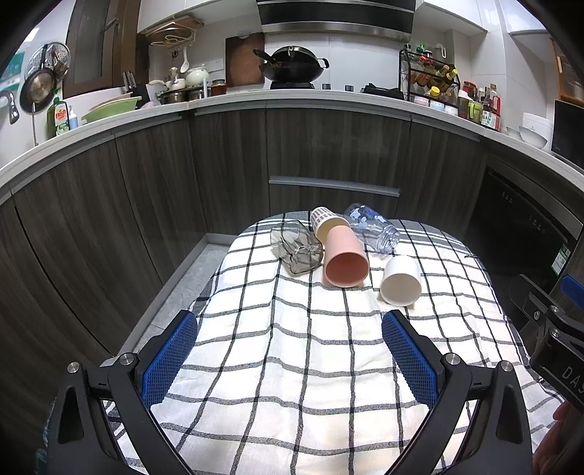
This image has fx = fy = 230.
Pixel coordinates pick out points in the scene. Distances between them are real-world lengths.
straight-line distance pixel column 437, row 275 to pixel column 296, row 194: 0.732 m.
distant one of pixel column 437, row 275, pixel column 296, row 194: Pixel column 296, row 194.
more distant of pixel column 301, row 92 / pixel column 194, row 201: Pixel column 194, row 201.
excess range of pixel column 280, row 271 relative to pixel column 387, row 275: 0.080 m.
